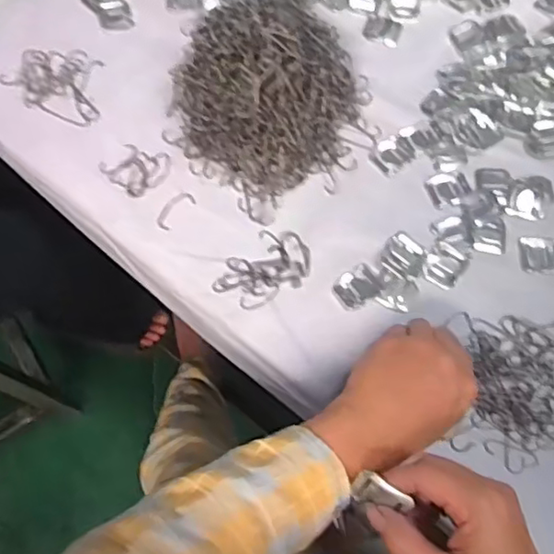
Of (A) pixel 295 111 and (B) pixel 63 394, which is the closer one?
(A) pixel 295 111

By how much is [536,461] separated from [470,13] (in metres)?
0.432

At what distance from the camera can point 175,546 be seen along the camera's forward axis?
1.096ft

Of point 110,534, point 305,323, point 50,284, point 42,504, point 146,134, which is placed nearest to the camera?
point 110,534

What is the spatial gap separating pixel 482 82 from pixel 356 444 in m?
0.382

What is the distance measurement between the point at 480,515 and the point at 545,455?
17.8cm

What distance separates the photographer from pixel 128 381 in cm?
127.9

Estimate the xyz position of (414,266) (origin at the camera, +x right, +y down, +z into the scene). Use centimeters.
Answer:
(11.6, -0.8, 53.4)

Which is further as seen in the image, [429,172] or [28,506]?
[28,506]

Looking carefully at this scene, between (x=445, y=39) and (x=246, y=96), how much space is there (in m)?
0.239

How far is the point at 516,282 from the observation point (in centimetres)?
53.3

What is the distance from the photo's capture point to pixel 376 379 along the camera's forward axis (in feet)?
1.362

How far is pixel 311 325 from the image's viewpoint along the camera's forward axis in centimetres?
52.0

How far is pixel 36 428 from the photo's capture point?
4.021ft

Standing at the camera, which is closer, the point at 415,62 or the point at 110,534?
the point at 110,534

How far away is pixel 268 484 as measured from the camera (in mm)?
365

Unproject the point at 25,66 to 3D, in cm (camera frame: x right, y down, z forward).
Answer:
(-24.3, -20.3, 61.3)

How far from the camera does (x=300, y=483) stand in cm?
37.2

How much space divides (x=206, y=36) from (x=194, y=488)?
1.205 ft

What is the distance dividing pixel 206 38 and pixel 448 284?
29.0 centimetres

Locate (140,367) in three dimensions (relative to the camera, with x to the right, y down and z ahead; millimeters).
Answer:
(-278, 184, 1287)

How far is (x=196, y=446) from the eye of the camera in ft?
2.702

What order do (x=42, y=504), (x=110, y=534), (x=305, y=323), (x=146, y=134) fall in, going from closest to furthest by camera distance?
(x=110, y=534) → (x=305, y=323) → (x=146, y=134) → (x=42, y=504)
